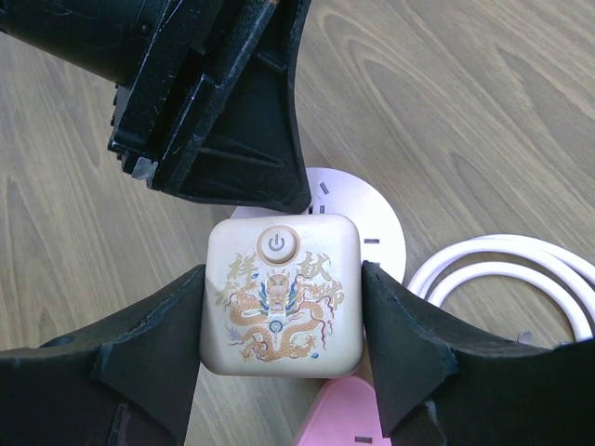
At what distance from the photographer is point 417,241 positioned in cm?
21.6

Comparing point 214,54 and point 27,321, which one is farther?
point 27,321

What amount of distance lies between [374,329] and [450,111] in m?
0.177

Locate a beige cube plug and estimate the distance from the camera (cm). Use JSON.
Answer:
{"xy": [282, 293], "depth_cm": 12.7}

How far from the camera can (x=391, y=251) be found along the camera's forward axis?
186mm

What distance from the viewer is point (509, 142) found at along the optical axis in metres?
0.226

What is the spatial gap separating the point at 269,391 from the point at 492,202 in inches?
6.67

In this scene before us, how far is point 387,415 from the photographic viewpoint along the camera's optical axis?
4.19 inches

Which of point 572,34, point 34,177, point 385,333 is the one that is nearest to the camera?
point 385,333

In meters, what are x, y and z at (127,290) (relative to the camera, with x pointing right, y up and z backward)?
(-0.112, -0.042, -0.239)

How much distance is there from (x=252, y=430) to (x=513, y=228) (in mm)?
185

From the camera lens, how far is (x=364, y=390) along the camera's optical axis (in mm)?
168

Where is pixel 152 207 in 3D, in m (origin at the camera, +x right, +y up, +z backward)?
(-0.103, 0.013, -0.256)

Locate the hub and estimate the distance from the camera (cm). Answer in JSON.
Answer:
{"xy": [376, 231], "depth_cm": 19.0}

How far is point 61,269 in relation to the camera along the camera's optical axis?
252 mm

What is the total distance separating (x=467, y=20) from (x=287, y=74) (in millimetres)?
201

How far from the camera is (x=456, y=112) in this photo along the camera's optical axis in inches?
9.40

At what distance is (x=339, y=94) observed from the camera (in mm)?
259

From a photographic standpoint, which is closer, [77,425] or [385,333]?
[77,425]
